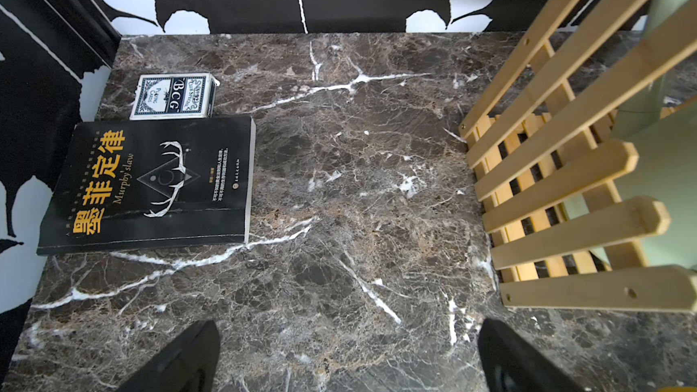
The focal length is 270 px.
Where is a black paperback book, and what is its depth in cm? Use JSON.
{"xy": [155, 181], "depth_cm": 30.7}
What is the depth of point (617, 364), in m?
0.269
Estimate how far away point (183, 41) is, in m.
0.407
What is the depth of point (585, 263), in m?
0.282
